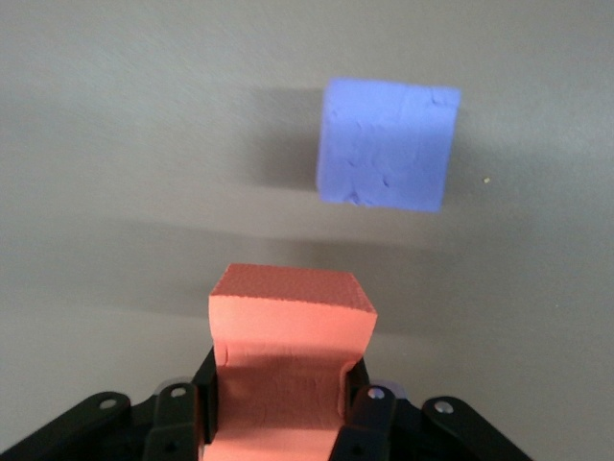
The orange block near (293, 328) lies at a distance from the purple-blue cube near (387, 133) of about 10.4 cm.
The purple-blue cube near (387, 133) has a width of 6.3 cm.
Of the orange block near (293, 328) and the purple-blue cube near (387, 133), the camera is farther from the purple-blue cube.
